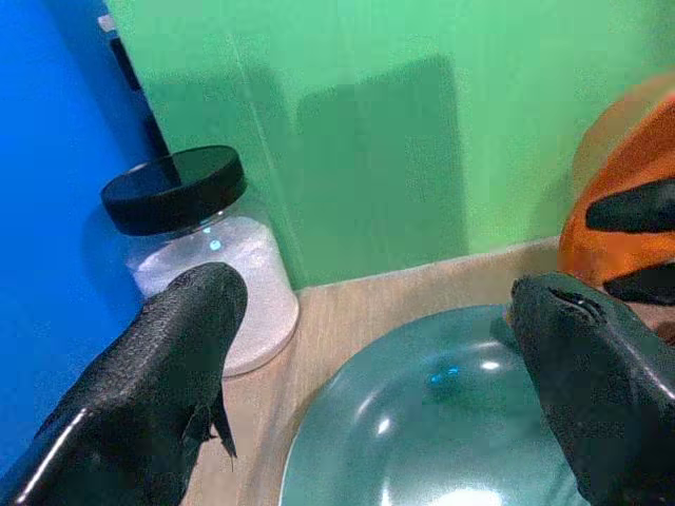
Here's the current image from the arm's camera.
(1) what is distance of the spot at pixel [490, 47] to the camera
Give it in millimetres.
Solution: 317mm
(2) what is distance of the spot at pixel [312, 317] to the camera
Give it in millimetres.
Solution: 375mm
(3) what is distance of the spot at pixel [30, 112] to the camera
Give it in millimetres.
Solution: 269mm
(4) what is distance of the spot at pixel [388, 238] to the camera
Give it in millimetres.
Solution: 393mm
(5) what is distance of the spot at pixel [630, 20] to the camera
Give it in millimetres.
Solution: 313mm
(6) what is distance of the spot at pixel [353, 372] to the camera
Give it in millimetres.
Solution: 270mm
